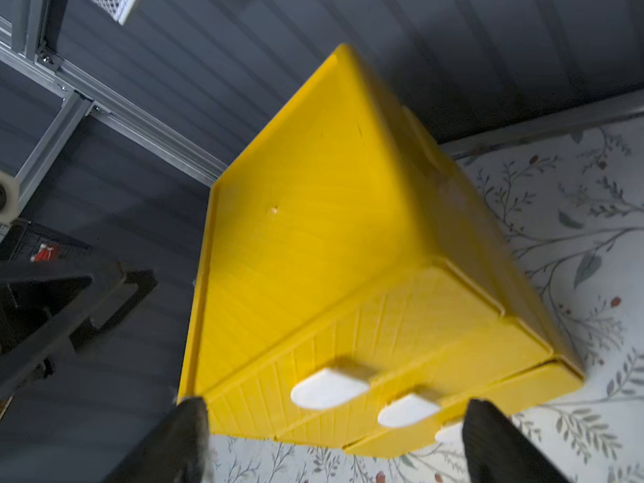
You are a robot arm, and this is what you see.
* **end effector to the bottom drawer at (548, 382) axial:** 11.0 centimeters
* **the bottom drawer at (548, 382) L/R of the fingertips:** Right
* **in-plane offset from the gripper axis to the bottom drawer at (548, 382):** Right: 14.4 centimeters, down: 11.7 centimeters
